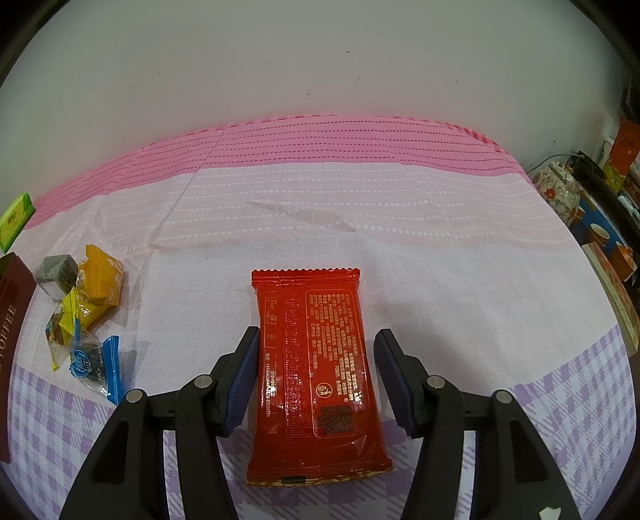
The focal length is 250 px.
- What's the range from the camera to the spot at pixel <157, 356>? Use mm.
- 109 mm, roughly.
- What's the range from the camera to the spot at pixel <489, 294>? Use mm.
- 134 mm, roughly.
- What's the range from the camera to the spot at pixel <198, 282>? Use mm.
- 142 mm, roughly.
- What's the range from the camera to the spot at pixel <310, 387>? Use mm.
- 94 mm, roughly.
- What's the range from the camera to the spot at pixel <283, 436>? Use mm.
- 80 mm, roughly.
